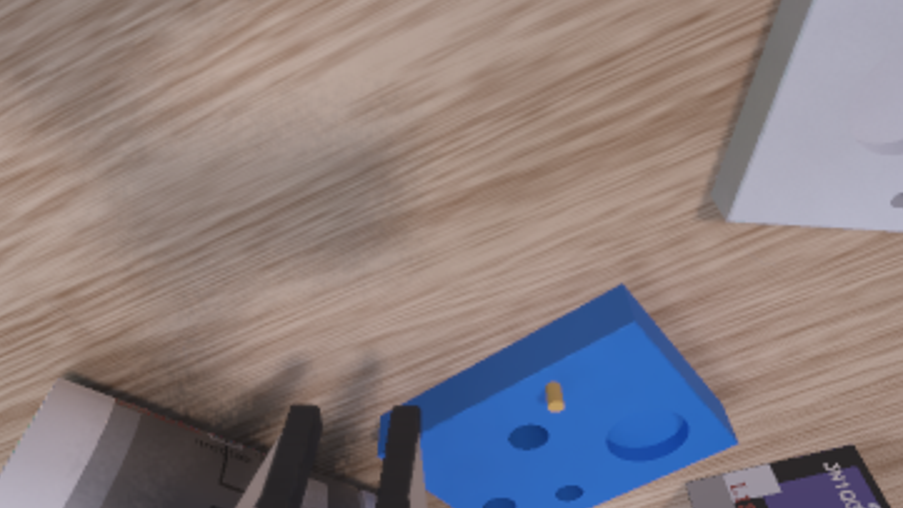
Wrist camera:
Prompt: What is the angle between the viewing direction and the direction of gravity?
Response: about 38°

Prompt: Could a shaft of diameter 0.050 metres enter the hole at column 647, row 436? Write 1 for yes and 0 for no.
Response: 0

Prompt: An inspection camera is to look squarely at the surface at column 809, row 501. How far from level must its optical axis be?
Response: about 0°

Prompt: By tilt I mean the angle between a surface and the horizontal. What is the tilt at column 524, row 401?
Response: about 0°

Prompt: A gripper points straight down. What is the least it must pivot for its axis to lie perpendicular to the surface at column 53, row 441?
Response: about 84°

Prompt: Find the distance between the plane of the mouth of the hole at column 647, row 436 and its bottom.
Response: about 0.005 metres

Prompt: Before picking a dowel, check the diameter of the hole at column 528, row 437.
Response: about 0.012 metres

